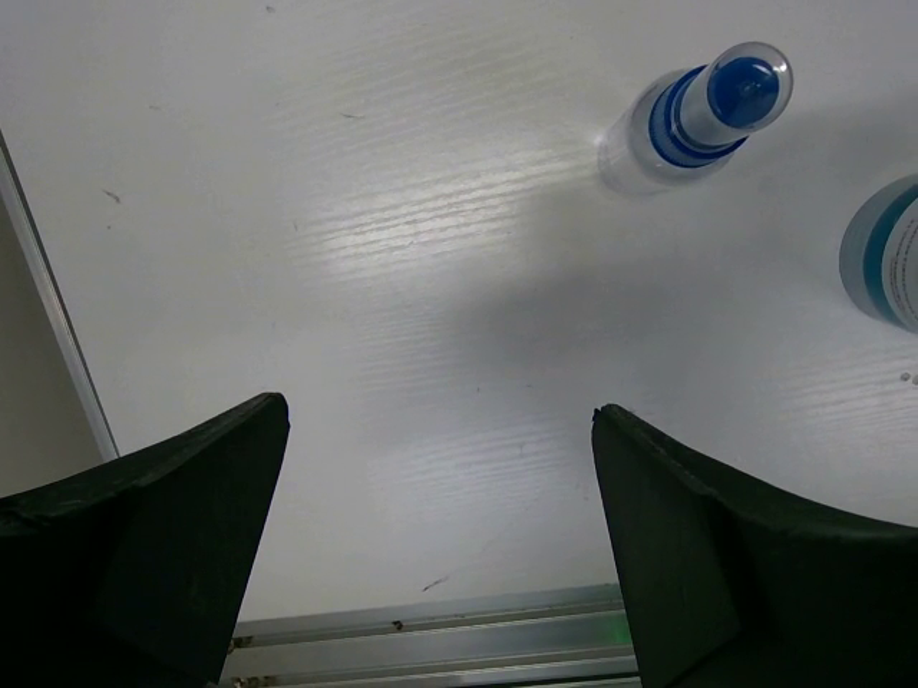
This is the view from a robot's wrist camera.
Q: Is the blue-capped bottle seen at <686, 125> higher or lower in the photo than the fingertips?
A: In the photo, the blue-capped bottle seen at <686, 125> appears higher than the fingertips.
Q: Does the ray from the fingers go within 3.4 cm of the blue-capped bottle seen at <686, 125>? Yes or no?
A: no
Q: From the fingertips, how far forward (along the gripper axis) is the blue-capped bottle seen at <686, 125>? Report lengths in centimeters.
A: Looks like 4 cm.
